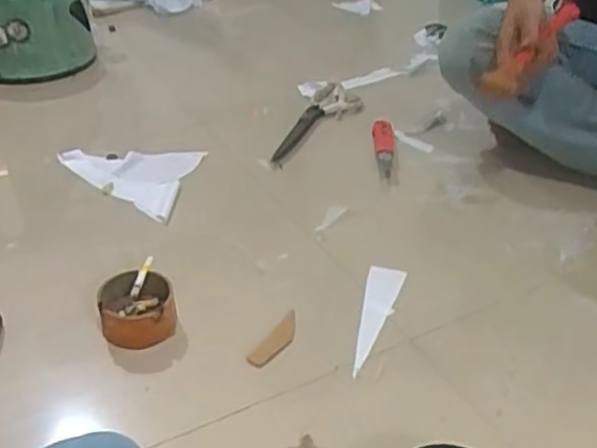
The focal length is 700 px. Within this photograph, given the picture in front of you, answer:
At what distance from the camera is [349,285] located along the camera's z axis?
0.871 metres

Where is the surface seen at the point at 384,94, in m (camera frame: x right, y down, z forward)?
(0.169, -0.253, 1.361)

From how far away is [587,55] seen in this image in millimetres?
1120

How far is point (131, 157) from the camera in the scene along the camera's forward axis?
1127 mm

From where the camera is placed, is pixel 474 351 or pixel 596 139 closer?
pixel 474 351

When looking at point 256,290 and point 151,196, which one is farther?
point 151,196

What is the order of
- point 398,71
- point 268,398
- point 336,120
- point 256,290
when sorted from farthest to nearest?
point 398,71, point 336,120, point 256,290, point 268,398

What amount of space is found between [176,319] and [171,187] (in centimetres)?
32.3

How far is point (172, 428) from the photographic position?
69.4cm

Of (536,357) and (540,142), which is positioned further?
(540,142)

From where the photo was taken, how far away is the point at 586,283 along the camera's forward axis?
883 mm

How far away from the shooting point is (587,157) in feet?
3.478

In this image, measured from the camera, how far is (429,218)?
102.3 centimetres

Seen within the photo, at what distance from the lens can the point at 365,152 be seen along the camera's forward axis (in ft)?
3.756

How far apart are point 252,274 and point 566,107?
53.4cm

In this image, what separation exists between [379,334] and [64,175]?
122.0 centimetres

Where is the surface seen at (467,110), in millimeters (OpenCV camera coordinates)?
(310, -208, 1277)

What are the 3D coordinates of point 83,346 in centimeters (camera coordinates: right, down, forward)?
(-24.3, 13.9, 79.6)

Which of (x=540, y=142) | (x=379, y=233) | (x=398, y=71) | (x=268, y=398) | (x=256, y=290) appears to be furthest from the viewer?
(x=398, y=71)

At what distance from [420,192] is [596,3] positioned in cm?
43.8

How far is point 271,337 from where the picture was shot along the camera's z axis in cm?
78.6

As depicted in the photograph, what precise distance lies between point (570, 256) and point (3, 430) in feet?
2.347

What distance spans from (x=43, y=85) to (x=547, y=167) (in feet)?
3.189
